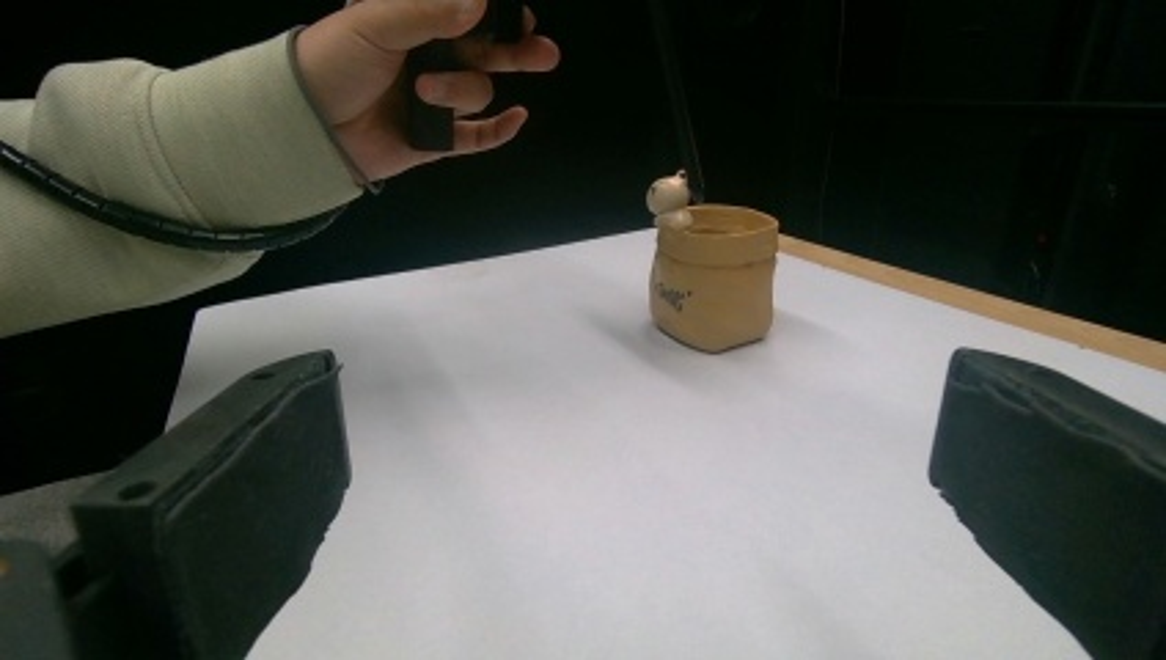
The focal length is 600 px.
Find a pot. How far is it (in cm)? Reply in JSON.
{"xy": [713, 276], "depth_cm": 35.8}
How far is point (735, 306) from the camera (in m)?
0.365
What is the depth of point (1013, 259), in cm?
136.3
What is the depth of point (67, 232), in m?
0.286
